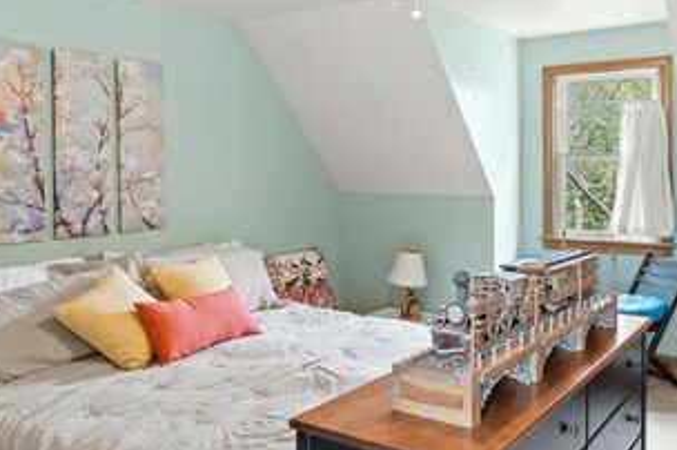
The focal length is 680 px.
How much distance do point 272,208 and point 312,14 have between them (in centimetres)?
135

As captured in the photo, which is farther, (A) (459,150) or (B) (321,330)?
(A) (459,150)

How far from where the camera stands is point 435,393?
1.60 m

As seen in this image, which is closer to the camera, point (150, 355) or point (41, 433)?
point (41, 433)

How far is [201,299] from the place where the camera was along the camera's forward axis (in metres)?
3.08

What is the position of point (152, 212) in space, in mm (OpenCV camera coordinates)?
(-1061, -71, 3850)

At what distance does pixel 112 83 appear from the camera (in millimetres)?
3599

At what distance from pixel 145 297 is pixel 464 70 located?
245cm

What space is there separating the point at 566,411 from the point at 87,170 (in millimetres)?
2638

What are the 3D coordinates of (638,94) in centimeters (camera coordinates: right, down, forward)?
(207, -90, 467)

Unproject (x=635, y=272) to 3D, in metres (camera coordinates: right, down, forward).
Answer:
(2.05, 0.33, 4.68)

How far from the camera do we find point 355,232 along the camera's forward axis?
534 centimetres

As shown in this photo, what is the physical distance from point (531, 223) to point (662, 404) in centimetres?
162

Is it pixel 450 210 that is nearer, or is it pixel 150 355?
pixel 150 355

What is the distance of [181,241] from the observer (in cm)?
405

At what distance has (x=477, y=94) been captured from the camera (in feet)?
14.6

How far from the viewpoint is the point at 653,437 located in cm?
352

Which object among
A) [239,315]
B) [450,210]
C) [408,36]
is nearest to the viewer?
[239,315]

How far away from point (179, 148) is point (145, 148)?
0.84 ft

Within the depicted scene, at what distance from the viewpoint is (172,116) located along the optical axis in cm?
395

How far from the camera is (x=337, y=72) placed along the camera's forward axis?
4.40 metres

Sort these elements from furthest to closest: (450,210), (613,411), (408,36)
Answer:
(450,210), (408,36), (613,411)

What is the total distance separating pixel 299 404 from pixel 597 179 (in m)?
3.44
